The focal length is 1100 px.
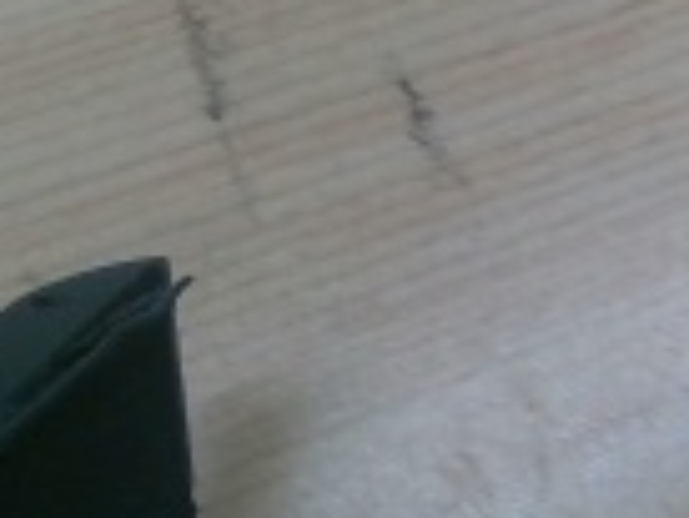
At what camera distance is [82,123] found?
13.2cm

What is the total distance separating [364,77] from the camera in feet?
0.422

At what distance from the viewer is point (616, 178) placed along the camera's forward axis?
0.119 metres

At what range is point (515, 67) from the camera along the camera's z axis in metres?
0.127

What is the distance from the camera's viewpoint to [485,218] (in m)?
0.120

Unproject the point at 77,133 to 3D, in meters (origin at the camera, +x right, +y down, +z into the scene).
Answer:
(-0.029, -0.014, 0.131)

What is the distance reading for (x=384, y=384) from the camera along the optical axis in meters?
0.114

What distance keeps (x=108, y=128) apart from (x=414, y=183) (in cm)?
3.6

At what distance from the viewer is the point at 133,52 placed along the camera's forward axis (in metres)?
0.134

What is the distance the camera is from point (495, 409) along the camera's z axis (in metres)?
0.111

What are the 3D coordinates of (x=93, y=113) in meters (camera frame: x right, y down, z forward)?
(-0.028, -0.017, 0.132)

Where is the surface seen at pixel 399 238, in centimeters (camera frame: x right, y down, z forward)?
(0.6, -0.2, 12.0)

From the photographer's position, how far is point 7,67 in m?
0.136
